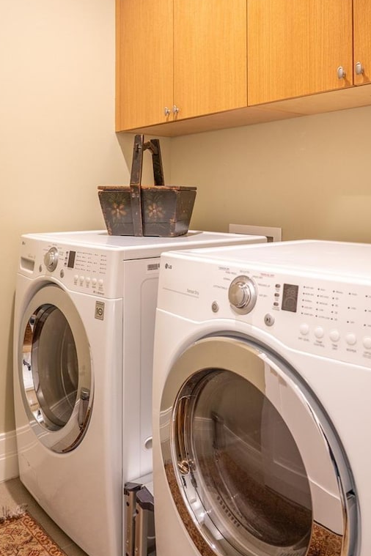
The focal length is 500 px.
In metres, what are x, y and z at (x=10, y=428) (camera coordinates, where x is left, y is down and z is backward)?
(0.76, 0.66, -2.19)

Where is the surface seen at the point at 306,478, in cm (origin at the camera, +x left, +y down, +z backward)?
(-25, 41, -104)

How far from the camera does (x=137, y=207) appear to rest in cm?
188

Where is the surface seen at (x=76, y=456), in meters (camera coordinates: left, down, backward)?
(0.35, 0.57, -1.62)

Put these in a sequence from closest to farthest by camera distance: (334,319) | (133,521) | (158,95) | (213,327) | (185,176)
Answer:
1. (334,319)
2. (213,327)
3. (133,521)
4. (158,95)
5. (185,176)

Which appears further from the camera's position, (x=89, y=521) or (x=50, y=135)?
(x=50, y=135)

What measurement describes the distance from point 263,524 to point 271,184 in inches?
52.3

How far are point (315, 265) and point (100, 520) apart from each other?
1041 mm

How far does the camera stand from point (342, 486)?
2.95ft

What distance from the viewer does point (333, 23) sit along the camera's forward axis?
1.42 meters

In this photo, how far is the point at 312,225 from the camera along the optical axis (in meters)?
1.93

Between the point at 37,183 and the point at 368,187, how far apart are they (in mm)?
1363

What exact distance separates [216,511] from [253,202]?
131cm

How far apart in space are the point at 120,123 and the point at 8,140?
55 centimetres

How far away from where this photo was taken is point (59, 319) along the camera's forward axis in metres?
1.83

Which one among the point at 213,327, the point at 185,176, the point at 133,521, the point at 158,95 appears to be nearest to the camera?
the point at 213,327

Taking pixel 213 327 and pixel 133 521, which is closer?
pixel 213 327

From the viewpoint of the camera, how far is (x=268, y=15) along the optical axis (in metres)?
1.60

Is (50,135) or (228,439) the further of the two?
(50,135)

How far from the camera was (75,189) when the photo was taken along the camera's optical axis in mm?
2304

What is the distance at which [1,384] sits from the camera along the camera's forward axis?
2.15 metres

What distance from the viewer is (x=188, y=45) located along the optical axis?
1927mm

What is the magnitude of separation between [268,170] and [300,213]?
25cm
